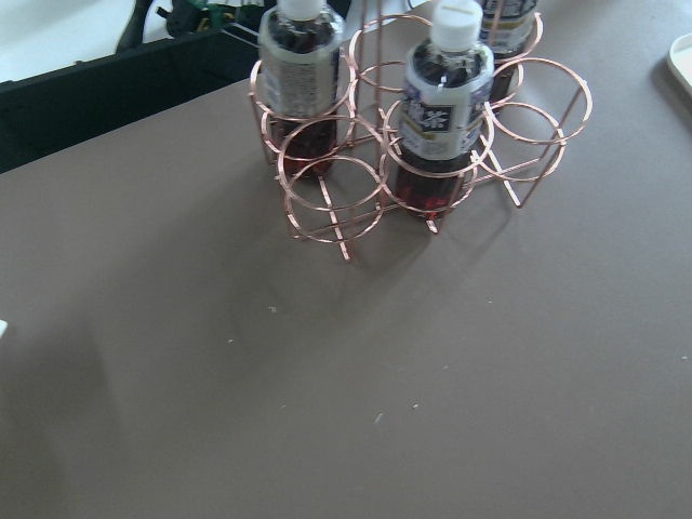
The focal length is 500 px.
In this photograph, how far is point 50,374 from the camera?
442mm

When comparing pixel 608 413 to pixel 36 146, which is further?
pixel 36 146

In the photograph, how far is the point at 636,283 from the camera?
1.542 feet

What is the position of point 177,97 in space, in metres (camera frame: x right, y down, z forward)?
(-0.185, -0.181, 0.552)

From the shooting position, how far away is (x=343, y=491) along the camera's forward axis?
1.329ft

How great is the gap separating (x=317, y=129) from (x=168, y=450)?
0.30 metres

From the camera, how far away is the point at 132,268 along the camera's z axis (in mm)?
479

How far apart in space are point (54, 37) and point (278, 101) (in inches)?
15.10

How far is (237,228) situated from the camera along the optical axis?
0.49 meters

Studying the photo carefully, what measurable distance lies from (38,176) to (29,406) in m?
0.23

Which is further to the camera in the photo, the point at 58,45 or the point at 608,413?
the point at 58,45

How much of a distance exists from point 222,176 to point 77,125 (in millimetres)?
163

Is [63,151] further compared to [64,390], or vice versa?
[63,151]

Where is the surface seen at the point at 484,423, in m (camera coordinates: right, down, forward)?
(0.117, 0.136, 0.424)

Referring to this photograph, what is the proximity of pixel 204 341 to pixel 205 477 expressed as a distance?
114 mm

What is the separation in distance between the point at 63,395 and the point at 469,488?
352mm

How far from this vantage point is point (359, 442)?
0.42 metres

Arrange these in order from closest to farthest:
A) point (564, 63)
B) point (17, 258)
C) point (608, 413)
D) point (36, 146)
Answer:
point (608, 413), point (17, 258), point (36, 146), point (564, 63)

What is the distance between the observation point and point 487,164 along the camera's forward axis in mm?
520

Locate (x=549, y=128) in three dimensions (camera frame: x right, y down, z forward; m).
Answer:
(0.217, -0.144, 0.538)

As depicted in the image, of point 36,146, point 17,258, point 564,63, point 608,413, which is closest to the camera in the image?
point 608,413

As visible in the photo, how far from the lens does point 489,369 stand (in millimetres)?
441

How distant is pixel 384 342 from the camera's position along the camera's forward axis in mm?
451
